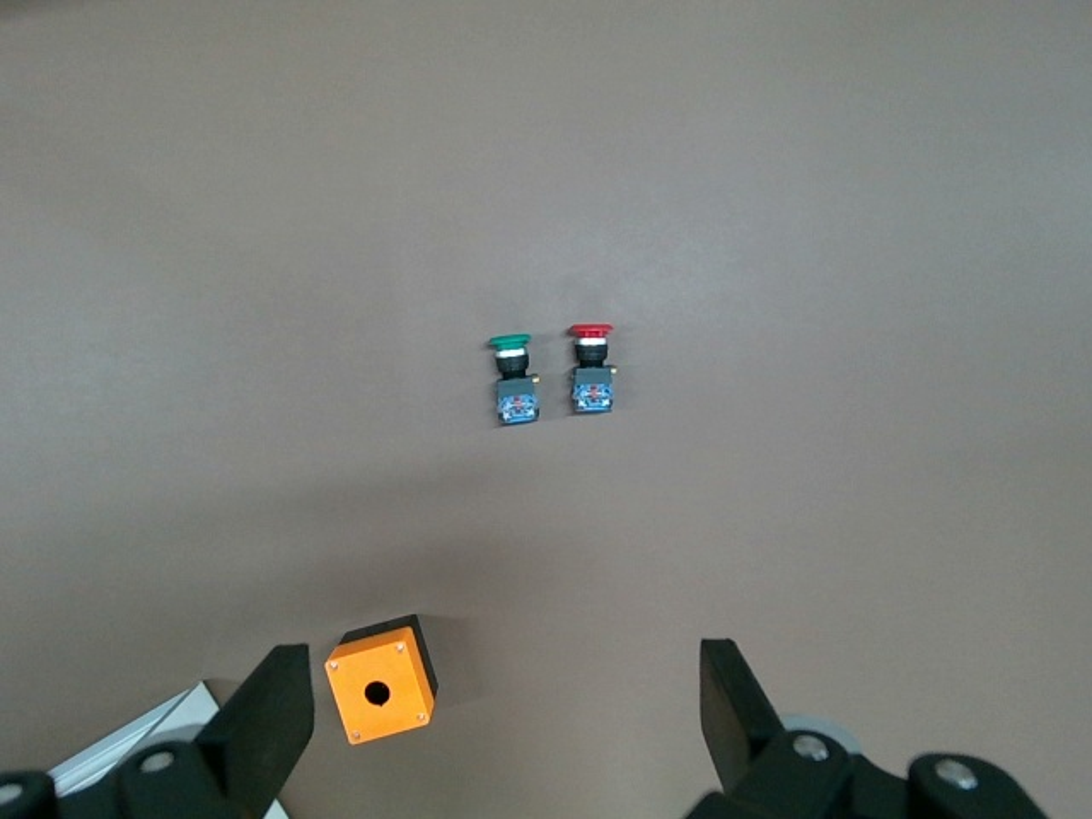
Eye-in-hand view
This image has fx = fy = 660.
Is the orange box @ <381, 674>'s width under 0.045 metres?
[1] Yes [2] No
2
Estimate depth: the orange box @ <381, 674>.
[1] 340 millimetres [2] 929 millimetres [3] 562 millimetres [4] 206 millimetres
3
